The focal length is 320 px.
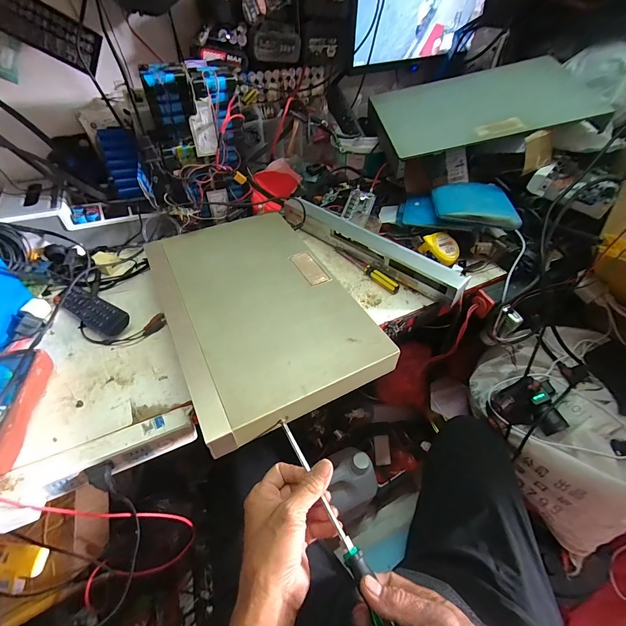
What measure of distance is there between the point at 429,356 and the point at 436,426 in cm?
17.0

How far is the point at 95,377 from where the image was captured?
46.3cm

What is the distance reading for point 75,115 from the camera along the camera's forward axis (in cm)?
63.2

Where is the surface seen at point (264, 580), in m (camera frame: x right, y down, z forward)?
(-0.042, 0.234, 0.284)

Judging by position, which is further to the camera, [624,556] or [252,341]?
[624,556]

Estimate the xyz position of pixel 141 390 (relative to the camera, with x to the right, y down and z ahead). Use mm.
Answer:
(-237, 108, 450)

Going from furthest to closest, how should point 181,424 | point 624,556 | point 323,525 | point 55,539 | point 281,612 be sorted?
point 624,556
point 55,539
point 181,424
point 323,525
point 281,612

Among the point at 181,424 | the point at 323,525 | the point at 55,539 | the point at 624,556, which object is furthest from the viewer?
the point at 624,556

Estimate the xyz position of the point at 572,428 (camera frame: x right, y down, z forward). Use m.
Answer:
(0.451, 0.201, 0.566)

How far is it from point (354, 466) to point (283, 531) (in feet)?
1.58

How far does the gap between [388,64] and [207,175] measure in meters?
0.58

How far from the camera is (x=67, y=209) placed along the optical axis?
0.61 metres

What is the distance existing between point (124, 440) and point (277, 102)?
2.405 feet

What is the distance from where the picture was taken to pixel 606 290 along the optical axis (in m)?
0.64

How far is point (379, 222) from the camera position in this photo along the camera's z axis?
67.2 centimetres

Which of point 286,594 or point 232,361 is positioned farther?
point 232,361

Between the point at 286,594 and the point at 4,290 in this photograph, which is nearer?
the point at 286,594

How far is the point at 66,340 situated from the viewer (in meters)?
0.51

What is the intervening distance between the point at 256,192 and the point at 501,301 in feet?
1.75

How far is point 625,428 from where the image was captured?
56.3 cm

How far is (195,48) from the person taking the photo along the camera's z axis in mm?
626

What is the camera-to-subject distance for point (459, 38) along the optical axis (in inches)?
32.71

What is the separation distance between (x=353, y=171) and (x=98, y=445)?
0.72 metres
